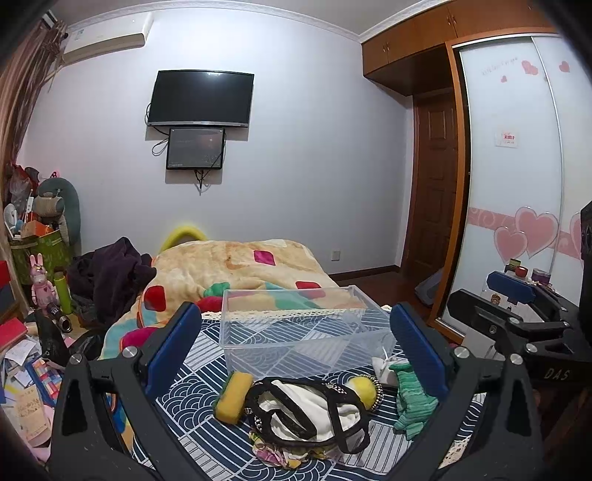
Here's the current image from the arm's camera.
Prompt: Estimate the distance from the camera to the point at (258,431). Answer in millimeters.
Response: about 157 mm

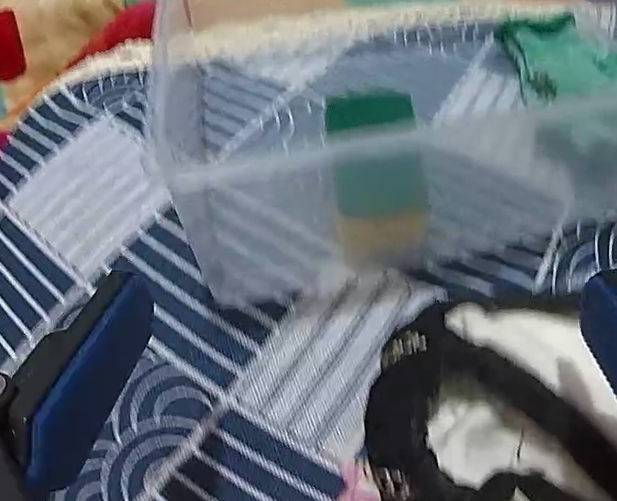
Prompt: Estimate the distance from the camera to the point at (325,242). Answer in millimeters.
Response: about 171 mm

